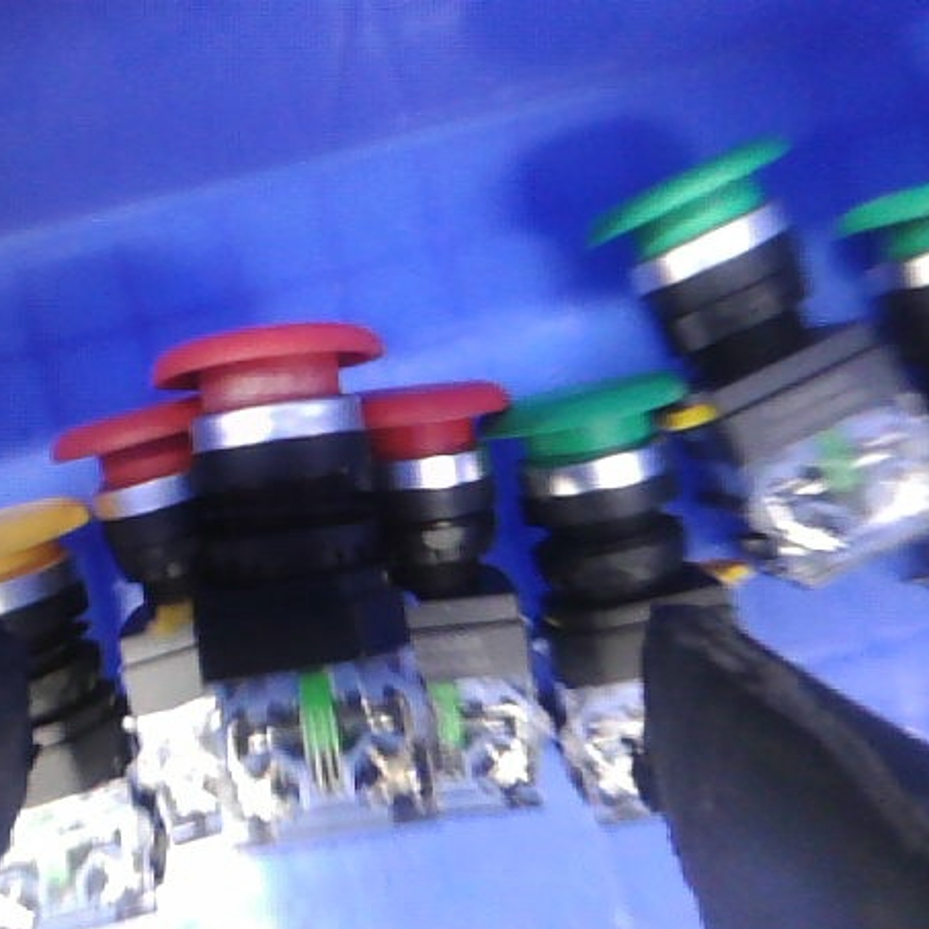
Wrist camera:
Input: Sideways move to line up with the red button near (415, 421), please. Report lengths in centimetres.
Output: Right 1.7 centimetres.
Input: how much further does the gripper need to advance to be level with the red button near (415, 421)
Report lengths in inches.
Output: 2.4 inches.
